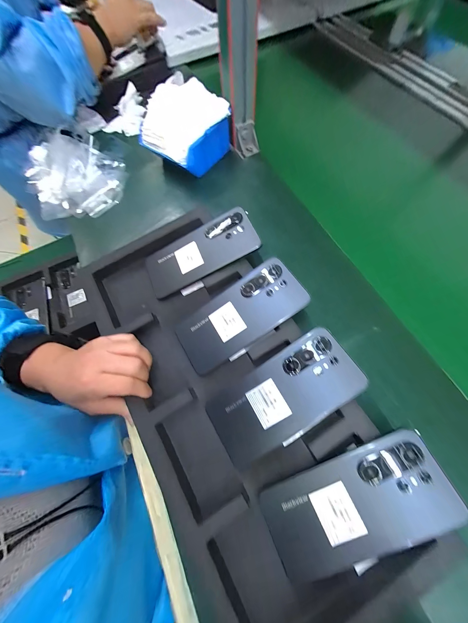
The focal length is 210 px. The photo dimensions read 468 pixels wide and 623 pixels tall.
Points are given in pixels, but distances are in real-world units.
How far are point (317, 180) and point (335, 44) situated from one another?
22.20 inches

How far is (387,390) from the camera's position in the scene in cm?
25.8

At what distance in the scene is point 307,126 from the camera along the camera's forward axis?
959 mm

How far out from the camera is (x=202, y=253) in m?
0.30

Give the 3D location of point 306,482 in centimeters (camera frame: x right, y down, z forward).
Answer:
(7.2, 17.1, 20.9)

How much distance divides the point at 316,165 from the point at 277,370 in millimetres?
1328

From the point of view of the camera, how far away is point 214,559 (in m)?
0.19

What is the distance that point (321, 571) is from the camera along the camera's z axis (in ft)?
0.63

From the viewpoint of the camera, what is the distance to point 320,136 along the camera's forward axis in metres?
1.00

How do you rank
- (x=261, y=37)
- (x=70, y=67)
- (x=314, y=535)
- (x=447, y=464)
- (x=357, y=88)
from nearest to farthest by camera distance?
(x=314, y=535)
(x=447, y=464)
(x=70, y=67)
(x=261, y=37)
(x=357, y=88)

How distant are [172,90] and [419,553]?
26.97 inches

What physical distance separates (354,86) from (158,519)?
4.558 feet

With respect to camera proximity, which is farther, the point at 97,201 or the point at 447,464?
the point at 97,201

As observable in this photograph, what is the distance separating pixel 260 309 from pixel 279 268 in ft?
0.19

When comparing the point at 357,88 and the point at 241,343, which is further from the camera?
the point at 357,88

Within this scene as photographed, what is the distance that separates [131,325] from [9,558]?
19.7 centimetres

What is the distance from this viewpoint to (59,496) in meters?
0.16

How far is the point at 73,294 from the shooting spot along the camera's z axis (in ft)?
1.68

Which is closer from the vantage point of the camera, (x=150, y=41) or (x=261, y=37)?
(x=150, y=41)

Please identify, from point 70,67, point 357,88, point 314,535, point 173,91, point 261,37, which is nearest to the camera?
point 314,535

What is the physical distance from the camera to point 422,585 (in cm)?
17.8

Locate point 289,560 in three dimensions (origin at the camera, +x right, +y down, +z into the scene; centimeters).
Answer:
(5.2, 23.5, 19.8)

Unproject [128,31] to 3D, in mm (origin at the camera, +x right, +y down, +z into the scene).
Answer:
(-299, -796, 594)
